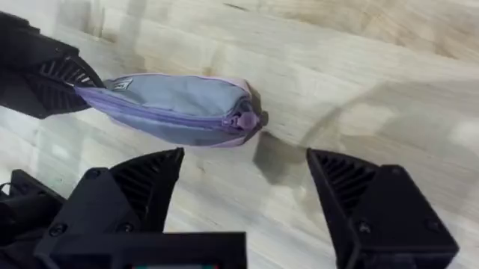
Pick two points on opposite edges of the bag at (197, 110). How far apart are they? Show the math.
Physical size ≈ 18.4 cm
Endpoints: (91, 105), (256, 113)
Size in the image = √((256 − 91)² + (113 − 105)²) = 165 px
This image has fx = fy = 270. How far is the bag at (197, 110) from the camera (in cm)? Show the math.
Depth = focal length × physical size ÷ size in the image = 270 × 18.4 ÷ 165 = 30.1 cm
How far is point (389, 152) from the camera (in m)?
0.28
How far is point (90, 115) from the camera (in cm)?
44.4
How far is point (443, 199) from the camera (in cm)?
26.5
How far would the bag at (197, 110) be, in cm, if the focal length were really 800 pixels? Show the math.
Depth = focal length × physical size ÷ size in the image = 800 × 18.4 ÷ 165 = 89.2 cm
